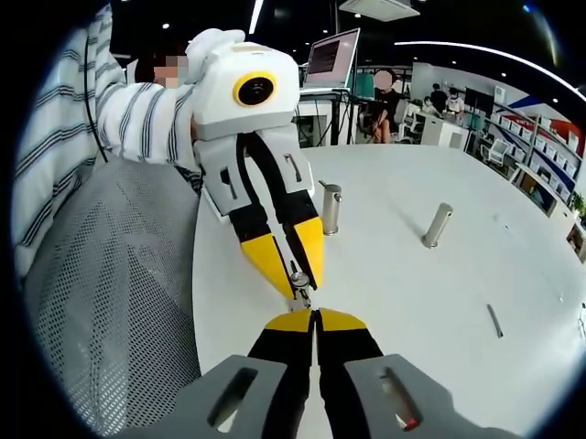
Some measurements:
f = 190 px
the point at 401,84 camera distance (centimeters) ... 396.3
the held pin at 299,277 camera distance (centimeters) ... 12.5
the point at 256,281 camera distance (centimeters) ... 19.7
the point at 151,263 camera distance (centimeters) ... 17.4
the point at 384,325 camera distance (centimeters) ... 15.6
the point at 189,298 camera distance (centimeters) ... 20.4
